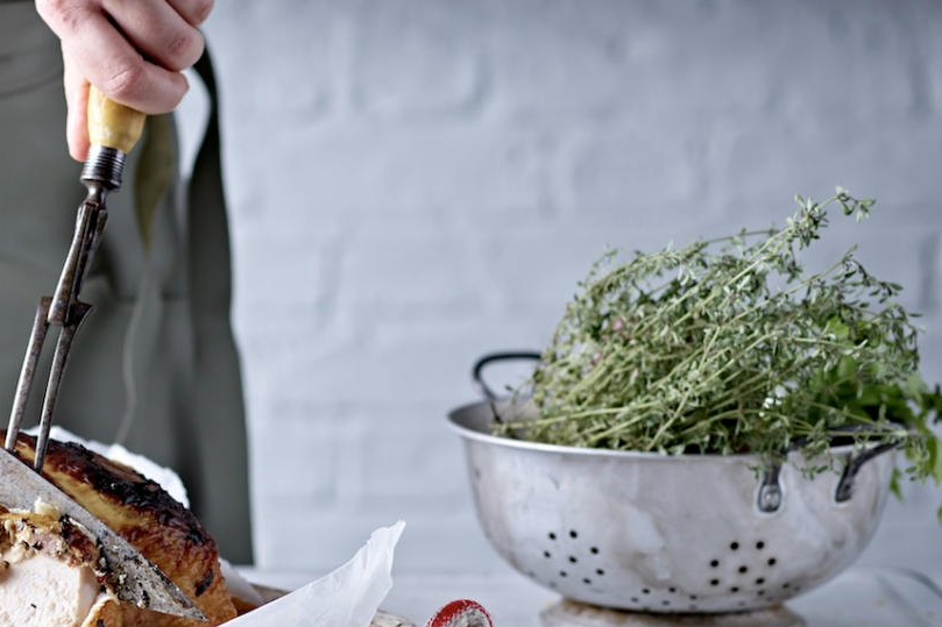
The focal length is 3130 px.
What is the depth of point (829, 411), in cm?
148.4
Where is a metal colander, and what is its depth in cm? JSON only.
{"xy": [664, 522], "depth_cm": 148.2}
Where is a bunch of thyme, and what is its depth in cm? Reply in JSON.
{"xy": [741, 360], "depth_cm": 146.8}
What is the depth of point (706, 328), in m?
1.48
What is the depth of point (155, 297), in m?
1.84
